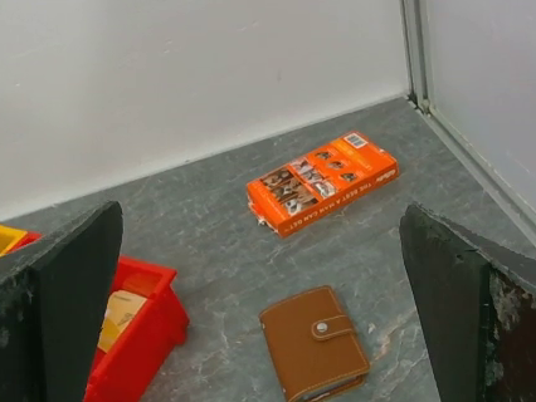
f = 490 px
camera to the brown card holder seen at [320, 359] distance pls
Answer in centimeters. Approximately 44 centimeters.
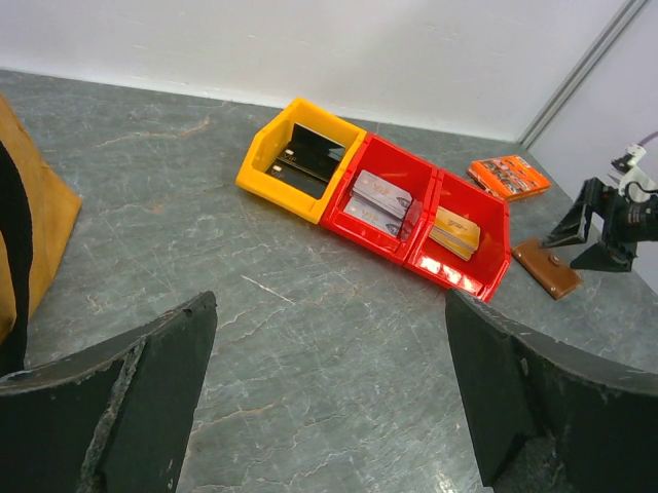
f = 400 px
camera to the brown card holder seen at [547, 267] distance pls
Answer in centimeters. Approximately 65 centimeters.
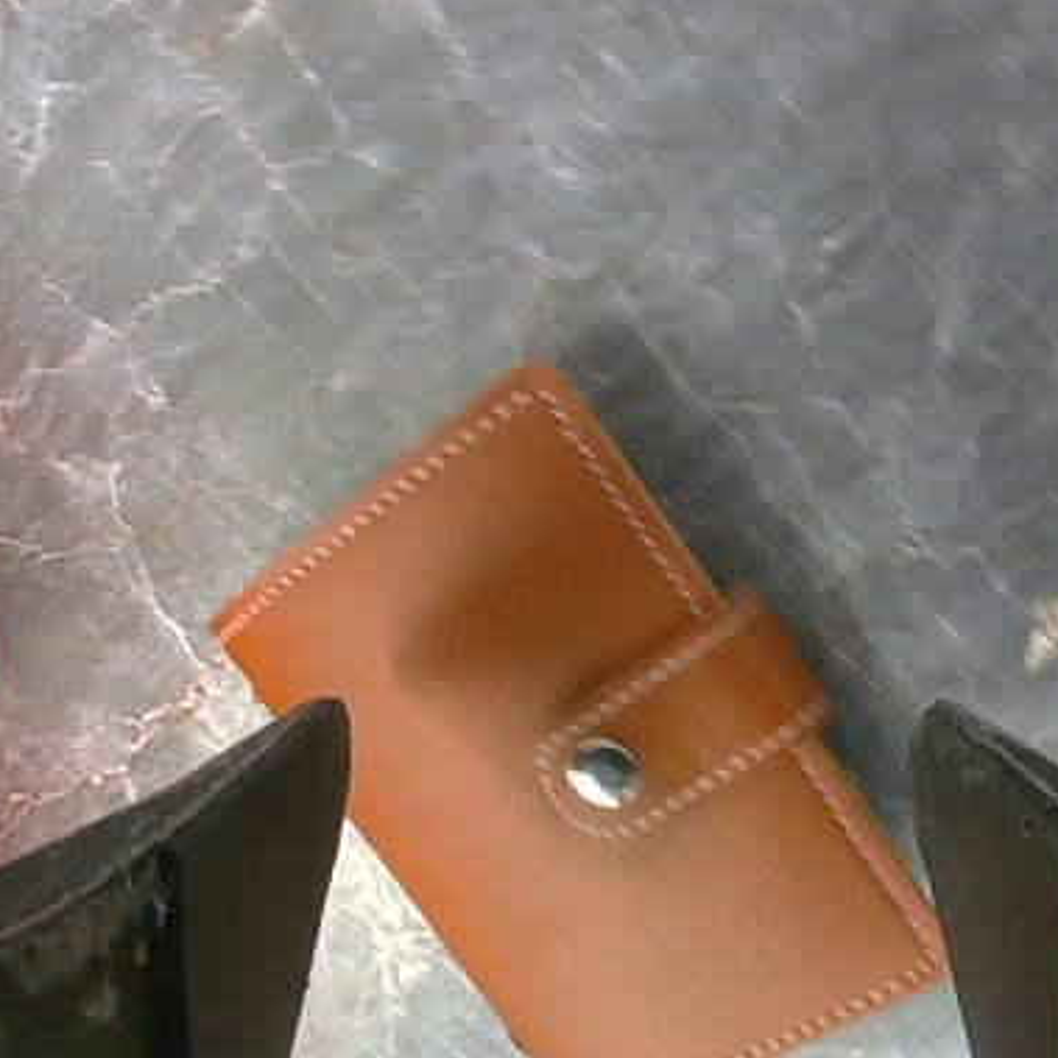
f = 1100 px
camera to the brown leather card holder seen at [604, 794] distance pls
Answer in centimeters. Approximately 16 centimeters.
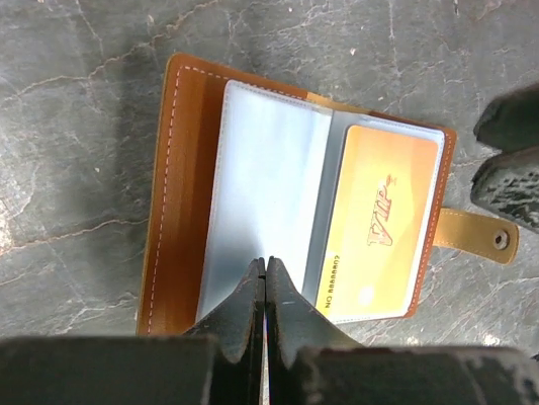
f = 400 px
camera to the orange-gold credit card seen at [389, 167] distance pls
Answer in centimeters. Approximately 18 centimeters.
